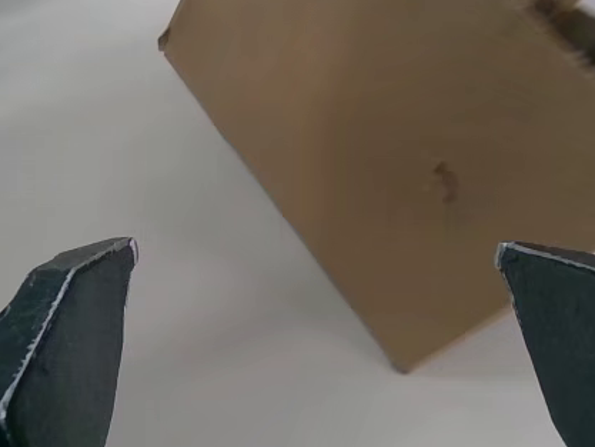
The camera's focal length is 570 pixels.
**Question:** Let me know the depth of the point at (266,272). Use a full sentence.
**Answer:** The range from the camera to the point at (266,272) is 253 mm.

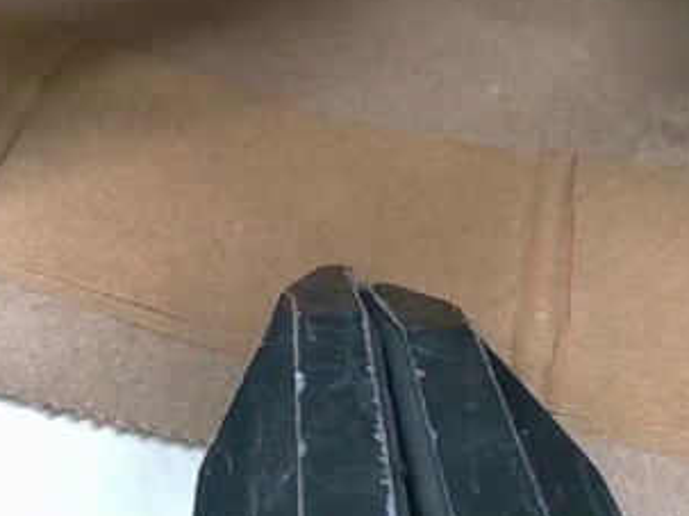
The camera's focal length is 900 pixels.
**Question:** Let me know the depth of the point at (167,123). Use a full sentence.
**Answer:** The range from the camera to the point at (167,123) is 120 mm.

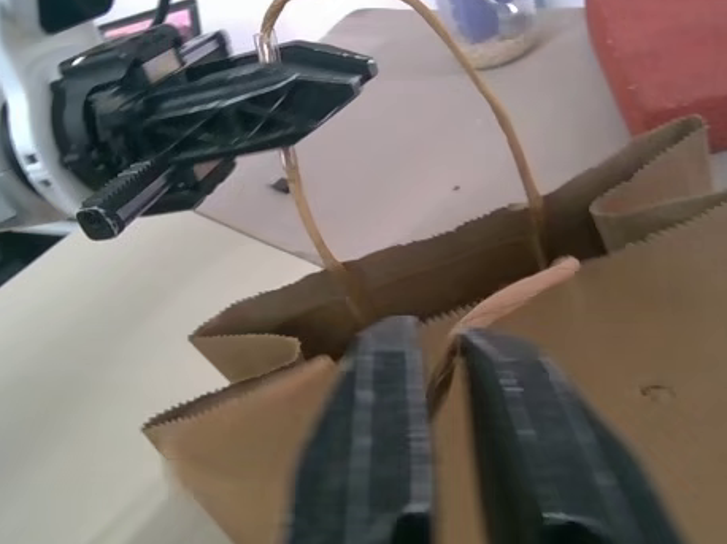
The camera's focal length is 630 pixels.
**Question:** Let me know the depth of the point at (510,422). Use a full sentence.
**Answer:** The range from the camera to the point at (510,422) is 68 mm.

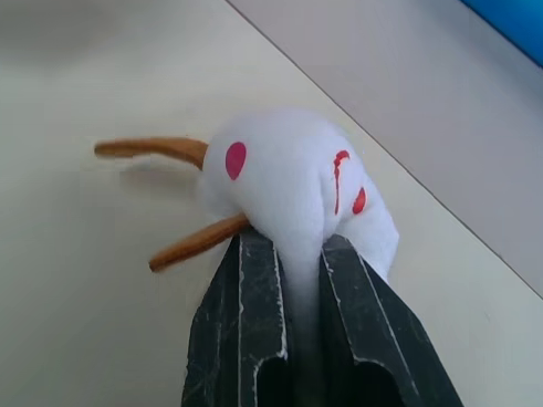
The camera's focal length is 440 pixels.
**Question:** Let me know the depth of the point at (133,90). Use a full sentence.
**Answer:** The range from the camera to the point at (133,90) is 143 mm.

